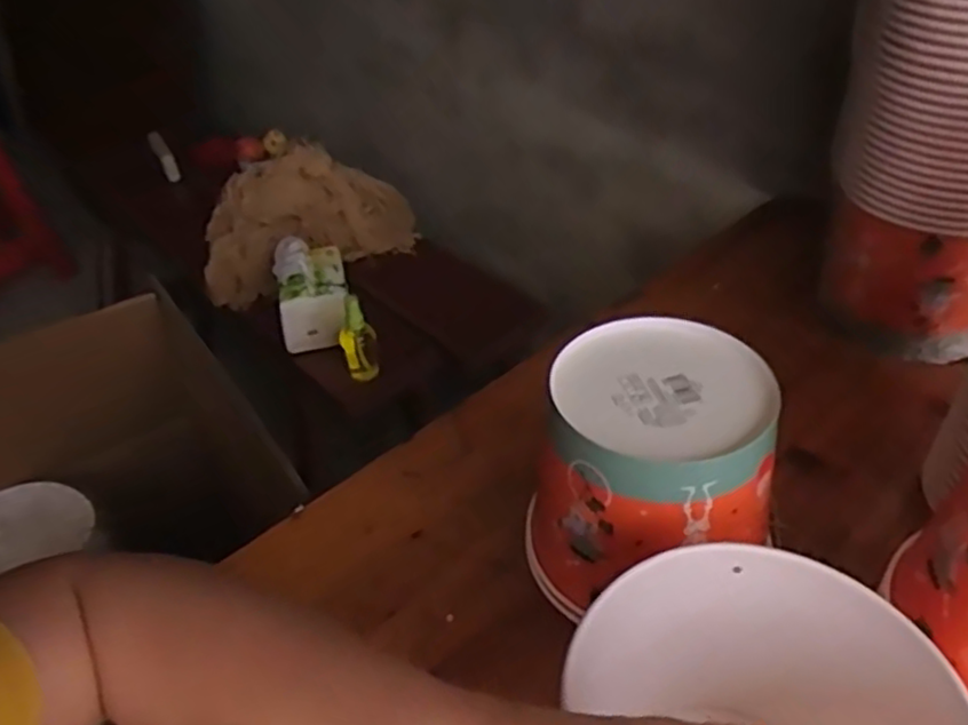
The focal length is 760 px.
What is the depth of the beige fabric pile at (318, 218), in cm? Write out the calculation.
Edges: (204, 273), (407, 201)
True span: about 34.2 cm
Span in the image = sqrt((407 - 204)^2 + (273 - 201)^2) = 215 px
Depth = focal length * true span / span in the image = 760 * 34.2 / 215 = 120.9 cm
